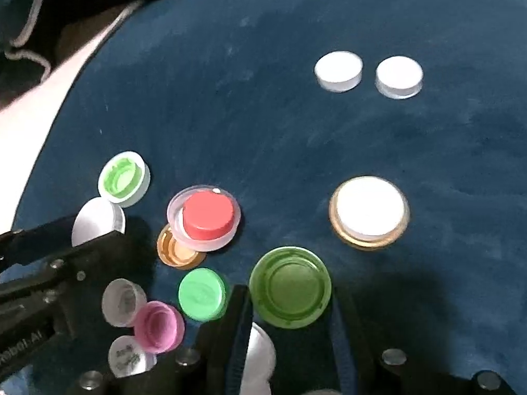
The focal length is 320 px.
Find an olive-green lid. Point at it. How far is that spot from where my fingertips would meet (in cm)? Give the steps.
Where the fingertips would meet: at (289, 309), depth: about 12.9 cm
Olive-green lid: at (290, 287), depth: about 11.7 cm
Ahead = object depth - fingertip depth = 11.7 - 12.9 = -1.2 cm
Right of the fingertips: about 0.0 cm
Down from the fingertips: about -1.2 cm
Straight-line distance = sqrt(ahead^2 + right^2 + down^2) = sqrt((-1.2)^2 + 0.0^2 + (-1.2)^2) = 1.7 cm
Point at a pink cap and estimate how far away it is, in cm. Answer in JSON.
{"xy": [158, 326], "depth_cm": 16.5}
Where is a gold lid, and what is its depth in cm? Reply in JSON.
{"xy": [176, 248], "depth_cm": 18.0}
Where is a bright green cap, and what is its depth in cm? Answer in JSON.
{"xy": [202, 294], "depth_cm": 16.6}
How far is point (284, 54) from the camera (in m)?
0.225
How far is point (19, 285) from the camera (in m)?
0.097
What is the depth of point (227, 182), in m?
0.195
